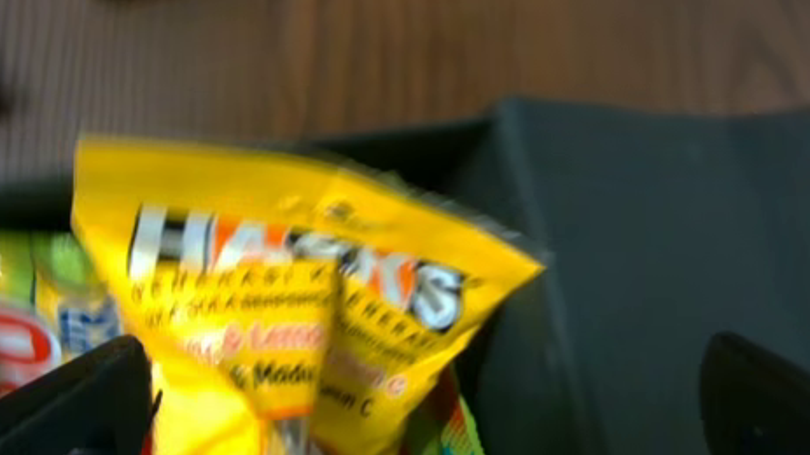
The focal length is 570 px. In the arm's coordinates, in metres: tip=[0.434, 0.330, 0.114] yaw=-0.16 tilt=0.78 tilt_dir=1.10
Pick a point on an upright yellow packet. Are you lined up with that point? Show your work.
Upright yellow packet: at (282, 317)
Where the gripper would land, going straight down: (348, 368)
Offset right in the image ~ -0.019 m
Offset up in the image ~ 0.012 m
Image right, in the arm's axes = (cos(yaw), sin(yaw)) = (cos(-0.16), sin(-0.16)) = (0.987, -0.159)
Image up, in the arm's axes = (-sin(yaw), cos(yaw)) = (0.159, 0.987)
Move = offset right * image right + offset up * image up = -0.019 * (0.987, -0.159) + 0.012 * (0.159, 0.987) = (-0.017, 0.015) m
Target = tip + move = (0.434, 0.330) + (-0.017, 0.015) = (0.417, 0.345) m
Length of the move = sqrt((-0.017)**2 + 0.015**2) = 0.023 m
Lined up (within 0.02 m)? 0.023 >= 0.02, so no
